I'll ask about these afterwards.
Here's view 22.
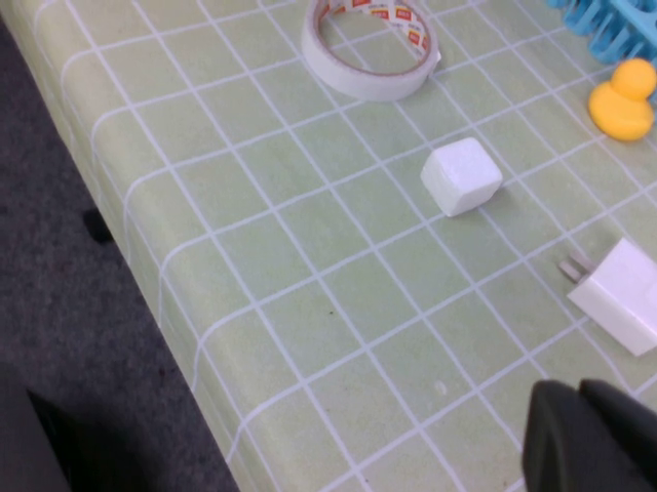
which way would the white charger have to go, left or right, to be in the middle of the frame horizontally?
left
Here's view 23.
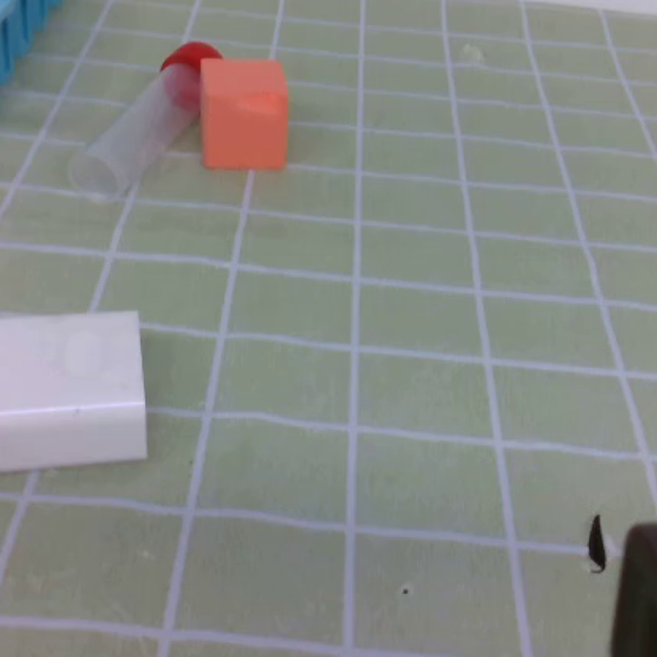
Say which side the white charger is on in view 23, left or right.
left
